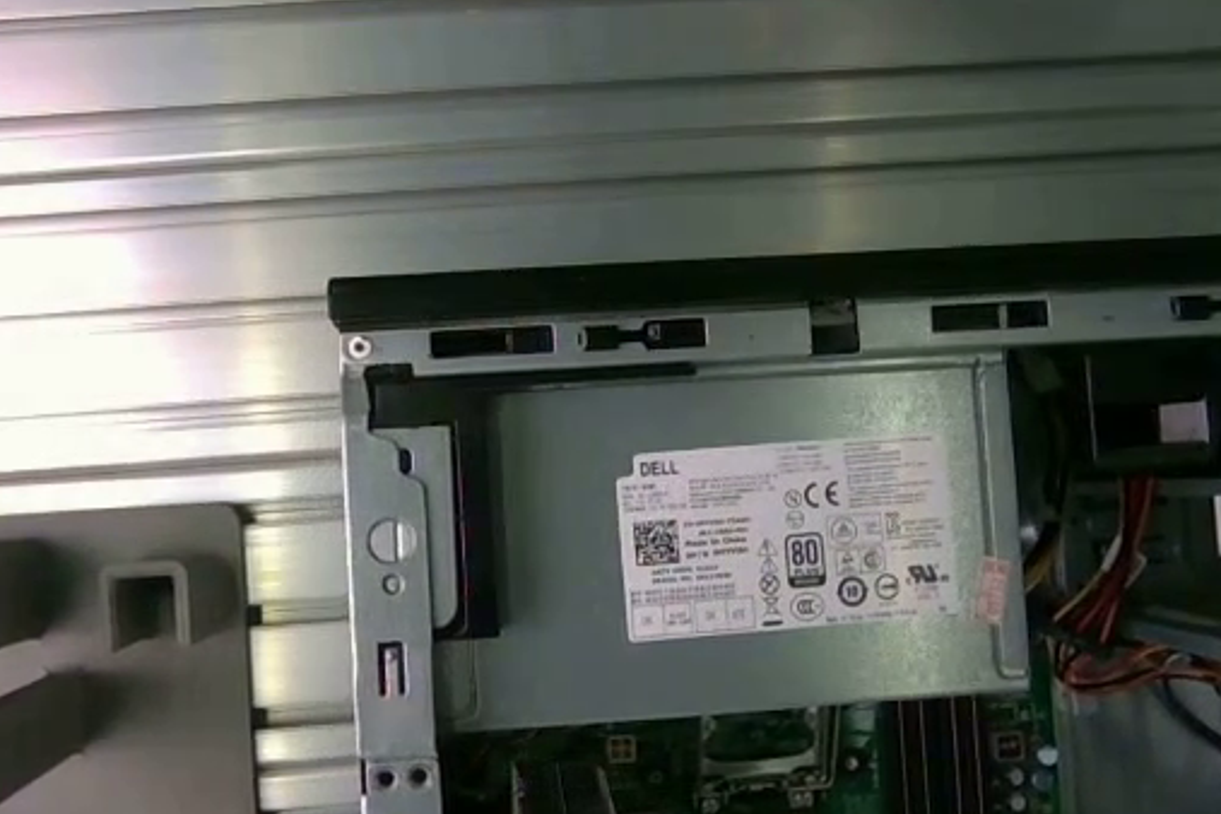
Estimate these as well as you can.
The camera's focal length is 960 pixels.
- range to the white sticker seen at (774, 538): 218 millimetres
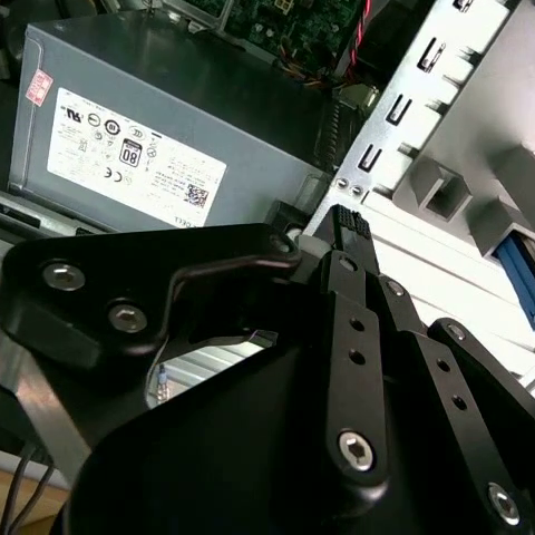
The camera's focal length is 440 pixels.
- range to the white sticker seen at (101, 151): 202 millimetres
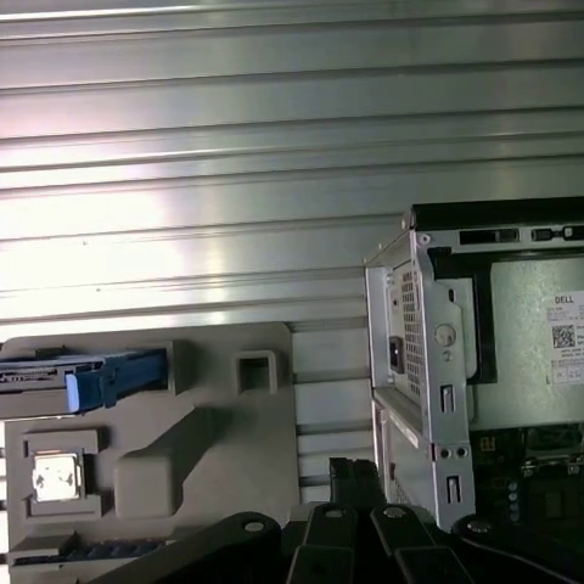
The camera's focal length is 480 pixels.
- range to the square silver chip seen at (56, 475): 344 millimetres
